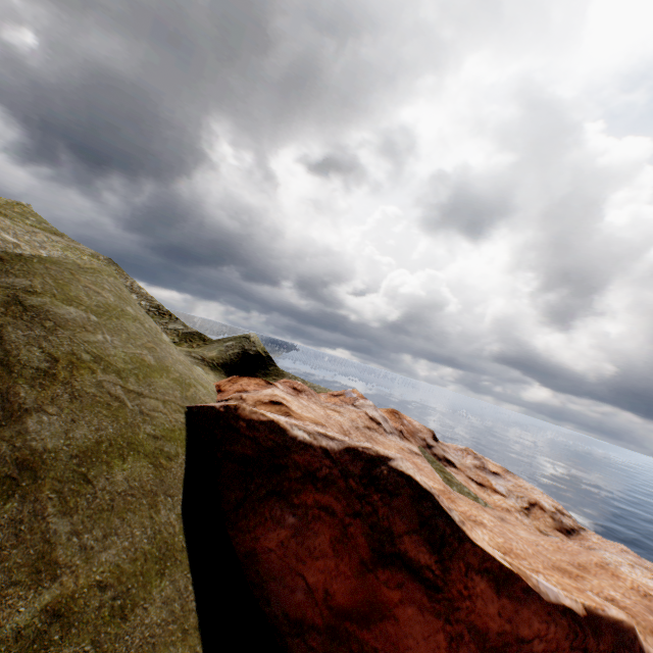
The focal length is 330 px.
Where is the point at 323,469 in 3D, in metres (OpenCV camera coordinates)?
(-0.11, 5.99, 13.64)

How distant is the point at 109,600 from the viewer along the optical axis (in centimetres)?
856

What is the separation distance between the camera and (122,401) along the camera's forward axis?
12531 mm

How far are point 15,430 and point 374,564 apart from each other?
1254 cm

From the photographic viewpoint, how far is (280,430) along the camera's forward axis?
14.4 metres

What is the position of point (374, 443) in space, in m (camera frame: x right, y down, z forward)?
(3.12, 7.53, 21.05)

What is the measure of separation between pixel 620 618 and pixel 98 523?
20414 millimetres

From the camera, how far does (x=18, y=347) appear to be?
36.1 ft

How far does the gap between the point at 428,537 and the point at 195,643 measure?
8.23 metres

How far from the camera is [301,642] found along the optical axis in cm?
1123

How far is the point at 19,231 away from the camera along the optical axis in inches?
1529

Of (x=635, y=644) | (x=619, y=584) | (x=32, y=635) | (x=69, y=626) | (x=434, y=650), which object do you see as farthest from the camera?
(x=619, y=584)

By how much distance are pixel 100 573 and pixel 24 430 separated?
182 inches

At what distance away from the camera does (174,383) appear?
15.7 metres

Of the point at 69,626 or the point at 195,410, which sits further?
the point at 195,410

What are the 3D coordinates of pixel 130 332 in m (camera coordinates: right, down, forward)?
(-9.31, 0.27, 15.48)

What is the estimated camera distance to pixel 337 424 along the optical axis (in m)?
20.3

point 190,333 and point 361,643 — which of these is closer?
point 361,643

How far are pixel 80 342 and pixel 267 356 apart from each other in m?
24.1

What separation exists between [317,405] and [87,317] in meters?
13.7

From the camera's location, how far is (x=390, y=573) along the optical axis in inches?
473

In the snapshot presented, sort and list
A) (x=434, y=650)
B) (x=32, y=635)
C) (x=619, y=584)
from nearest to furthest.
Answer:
(x=32, y=635), (x=434, y=650), (x=619, y=584)

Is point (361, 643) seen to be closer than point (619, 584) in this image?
Yes
